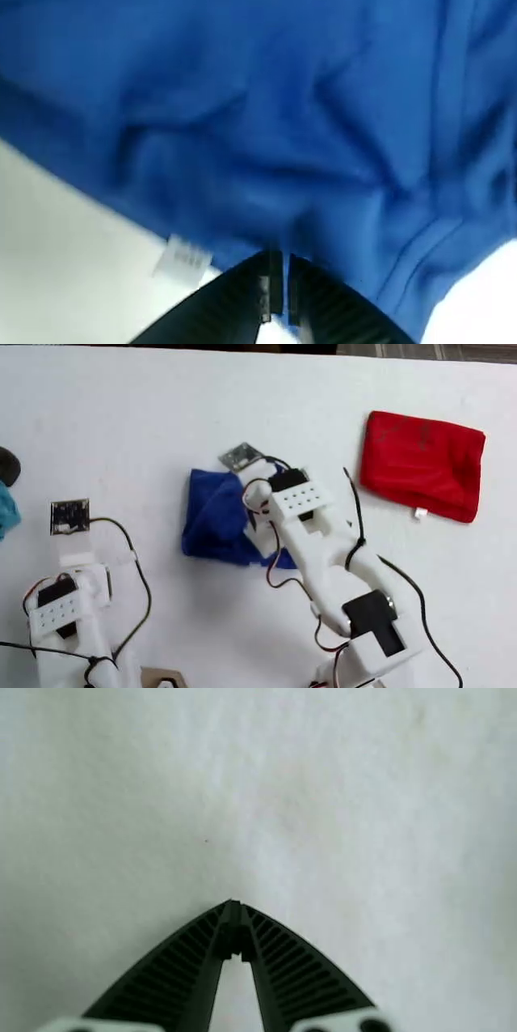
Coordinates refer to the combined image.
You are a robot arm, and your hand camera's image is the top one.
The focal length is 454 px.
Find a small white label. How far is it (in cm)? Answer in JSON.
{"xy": [182, 257], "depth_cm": 15.5}
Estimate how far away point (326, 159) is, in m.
0.136
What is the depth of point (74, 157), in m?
0.139
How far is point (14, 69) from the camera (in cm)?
12.9
